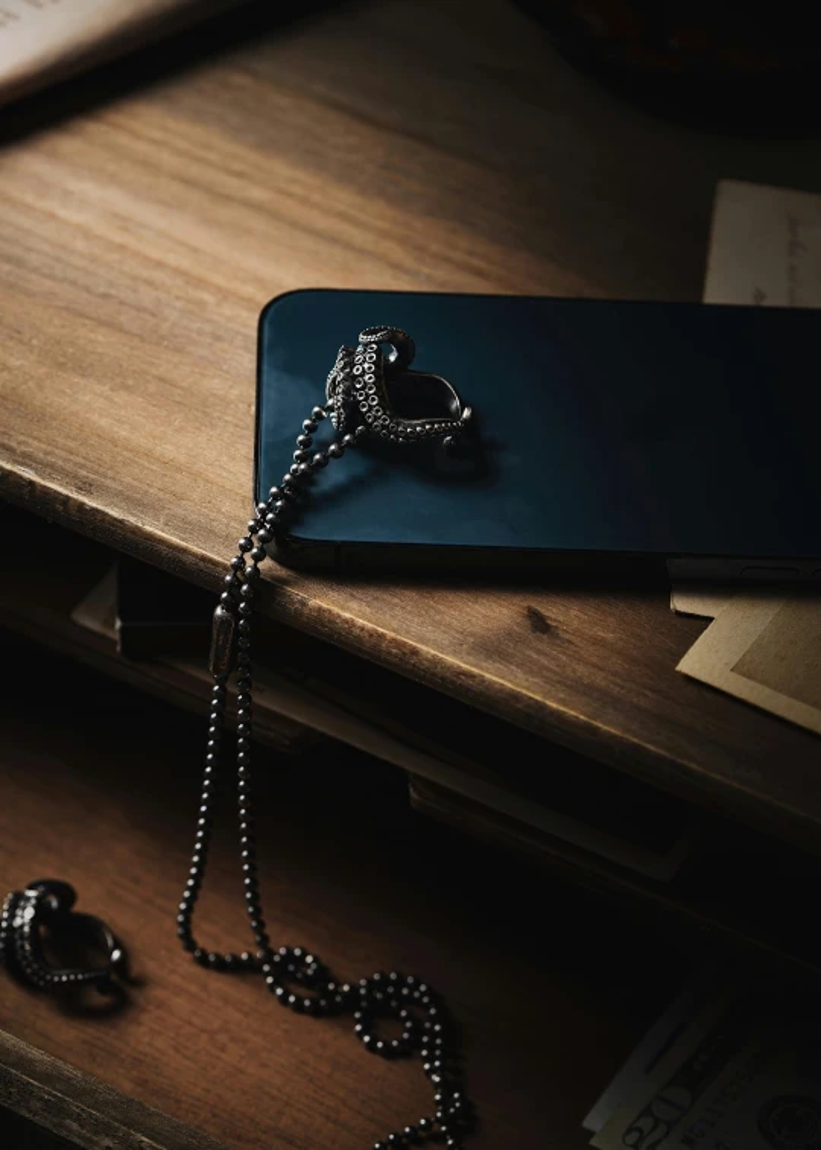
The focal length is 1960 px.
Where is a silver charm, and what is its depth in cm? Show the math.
Position in the image: (391, 391)
Edges: (336, 362), (464, 429)
Size in pixels = sqrt((464 - 336)^2 + (429 - 362)^2) = 144 px
True size: about 3.7 cm
Depth = focal length * true size / size in pixels = 1960 * 3.7 / 144 = 50.4 cm
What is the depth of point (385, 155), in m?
0.633
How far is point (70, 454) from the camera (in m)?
0.513
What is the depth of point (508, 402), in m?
0.520
